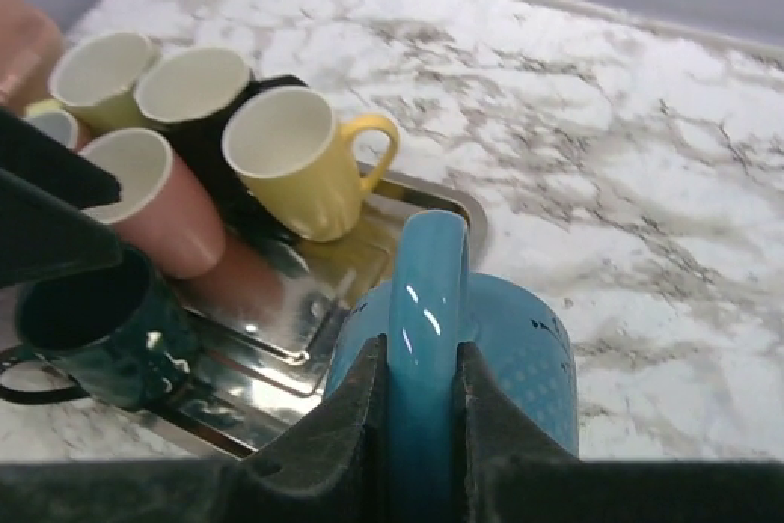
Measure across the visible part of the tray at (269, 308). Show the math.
True size ≈ 27.6 cm
Edge pixels: (149, 429), (424, 182)
Size in pixels = √((424 − 149)² + (429 − 182)²) = 370 px
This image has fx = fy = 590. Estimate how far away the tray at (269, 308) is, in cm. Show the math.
Depth = focal length × true size ÷ size in pixels = 590 × 27.6 ÷ 370 = 44.0 cm
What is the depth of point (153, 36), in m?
0.642
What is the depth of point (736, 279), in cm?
41.6
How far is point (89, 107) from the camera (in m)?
0.428
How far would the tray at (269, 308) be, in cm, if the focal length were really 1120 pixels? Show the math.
Depth = focal length × true size ÷ size in pixels = 1120 × 27.6 ÷ 370 = 83.5 cm
